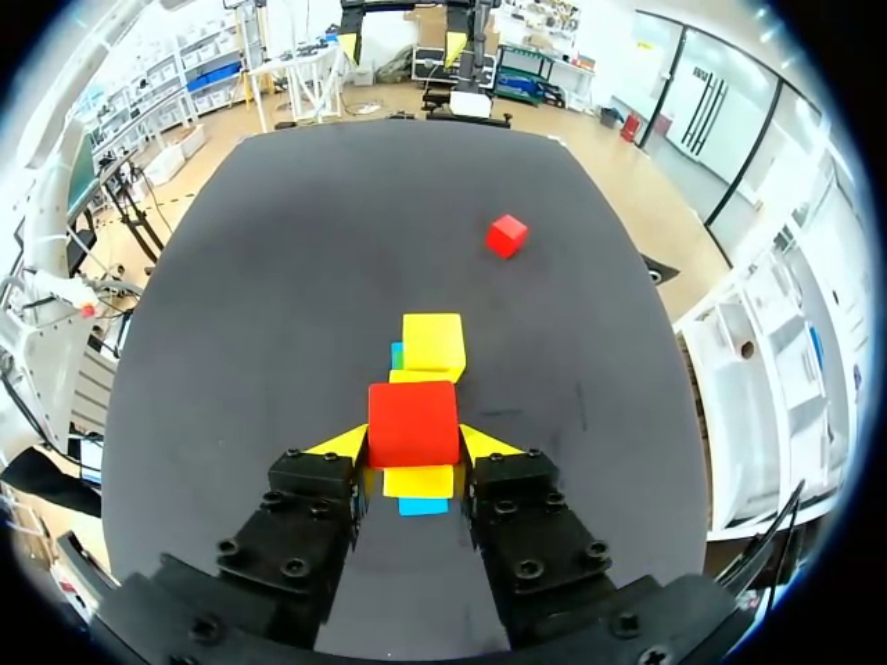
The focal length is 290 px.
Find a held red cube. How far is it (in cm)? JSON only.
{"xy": [413, 423], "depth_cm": 10.2}
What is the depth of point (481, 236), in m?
0.306
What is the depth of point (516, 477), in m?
0.073
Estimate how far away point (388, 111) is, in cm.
214.3
